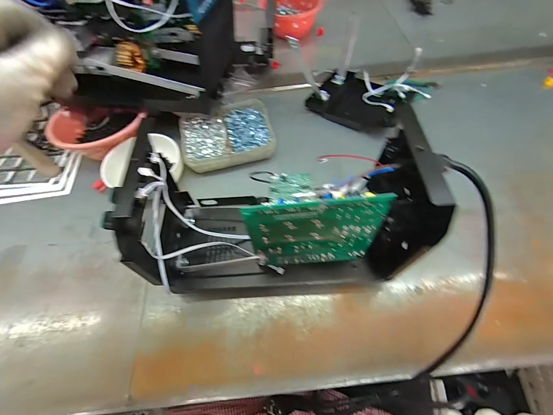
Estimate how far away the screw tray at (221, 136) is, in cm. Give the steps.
Endpoints: (181, 147), (272, 126)
Physical span: about 19.1 cm
Span in the image = sqrt((272 - 181)^2 + (147 - 126)^2) = 93 px
Focal length: about 260 px
Depth = focal length * physical span / span in the image = 260 * 19.1 / 93 = 53.4 cm
